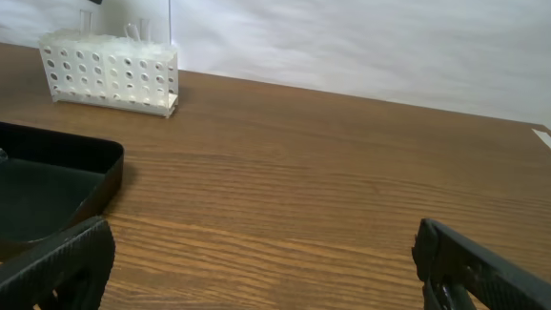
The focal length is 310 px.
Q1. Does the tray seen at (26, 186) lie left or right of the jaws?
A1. Going by the photo, left.

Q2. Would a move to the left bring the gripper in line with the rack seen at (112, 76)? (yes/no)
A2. yes

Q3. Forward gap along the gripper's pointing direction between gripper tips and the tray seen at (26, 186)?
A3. Roughly 0.181 m.

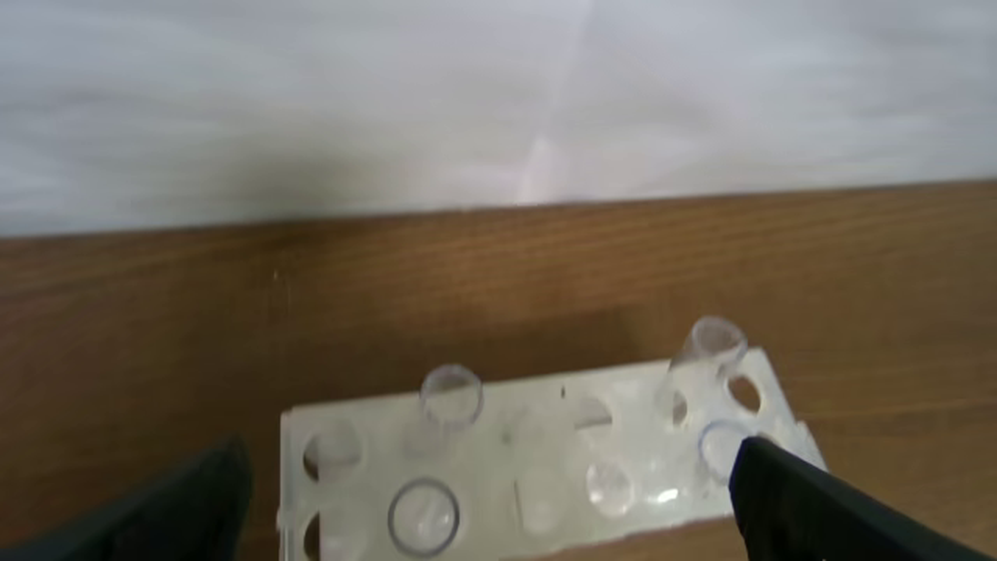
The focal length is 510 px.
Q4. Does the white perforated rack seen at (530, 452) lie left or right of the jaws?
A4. Going by the photo, right.

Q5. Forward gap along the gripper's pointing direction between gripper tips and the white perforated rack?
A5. Roughly 0.055 m.

